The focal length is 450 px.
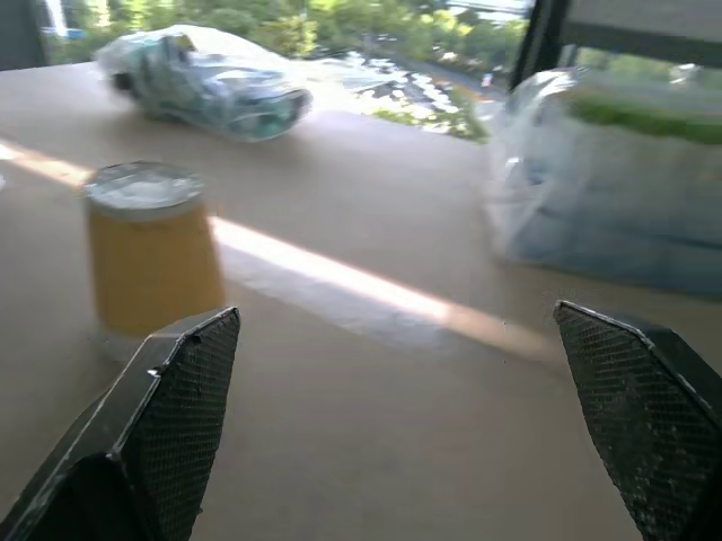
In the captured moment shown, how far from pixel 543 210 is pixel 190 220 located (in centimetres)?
25.2

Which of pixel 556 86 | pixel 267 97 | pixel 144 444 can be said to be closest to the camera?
pixel 144 444

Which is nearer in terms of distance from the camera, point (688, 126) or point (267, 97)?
point (688, 126)

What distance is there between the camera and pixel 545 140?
32.5cm

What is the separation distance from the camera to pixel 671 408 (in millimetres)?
65

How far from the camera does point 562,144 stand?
319 millimetres

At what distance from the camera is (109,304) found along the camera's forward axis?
0.681 feet

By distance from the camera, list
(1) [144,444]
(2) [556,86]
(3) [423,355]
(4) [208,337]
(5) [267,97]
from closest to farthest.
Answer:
(1) [144,444] < (4) [208,337] < (3) [423,355] < (2) [556,86] < (5) [267,97]

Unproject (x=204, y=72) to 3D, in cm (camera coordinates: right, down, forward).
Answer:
(-16.0, -21.3, 47.6)

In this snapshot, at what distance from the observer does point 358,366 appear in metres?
0.24

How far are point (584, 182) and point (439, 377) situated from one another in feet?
0.60

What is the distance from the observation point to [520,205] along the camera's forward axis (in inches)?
13.67

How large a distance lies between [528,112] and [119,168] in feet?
0.93

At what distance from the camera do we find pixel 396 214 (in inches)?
14.98

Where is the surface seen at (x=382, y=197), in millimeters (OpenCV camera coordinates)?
(25, -67, 407)

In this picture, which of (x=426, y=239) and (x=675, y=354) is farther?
(x=426, y=239)

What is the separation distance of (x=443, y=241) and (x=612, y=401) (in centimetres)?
27.4

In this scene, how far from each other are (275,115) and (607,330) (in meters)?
0.46

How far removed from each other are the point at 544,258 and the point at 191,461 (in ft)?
1.05

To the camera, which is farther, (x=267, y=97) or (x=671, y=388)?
(x=267, y=97)

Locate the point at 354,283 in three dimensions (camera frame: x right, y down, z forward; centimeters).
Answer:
(0.0, 0.8, 29.7)

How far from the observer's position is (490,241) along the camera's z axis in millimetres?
354

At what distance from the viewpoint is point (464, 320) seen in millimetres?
275
